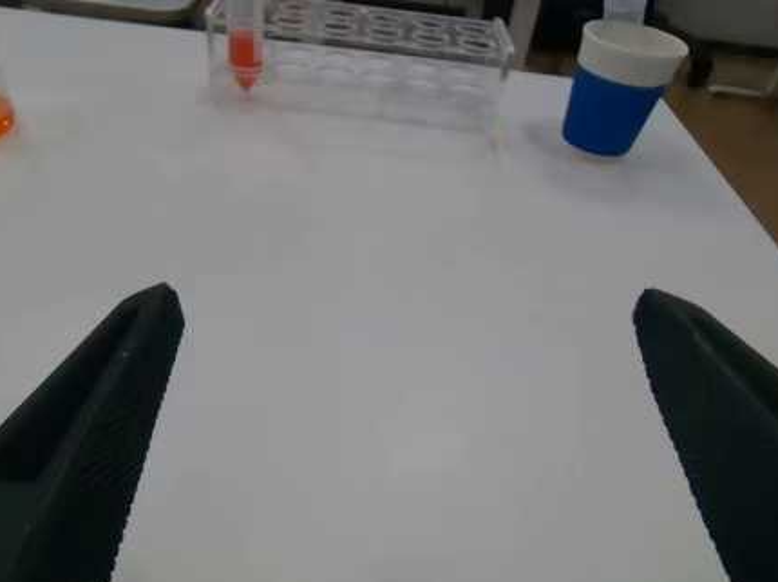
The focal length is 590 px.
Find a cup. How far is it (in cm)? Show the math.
Location: (632, 55)
Edges: (574, 80), (657, 98)
Span in the image = sqrt((657 - 574)^2 + (98 - 80)^2) = 85 px
Real span: about 6.3 cm
Depth = focal length * real span / span in the image = 590 * 6.3 / 85 = 43.7 cm
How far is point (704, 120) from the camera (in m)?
2.460
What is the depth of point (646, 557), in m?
0.243
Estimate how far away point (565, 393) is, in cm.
30.3
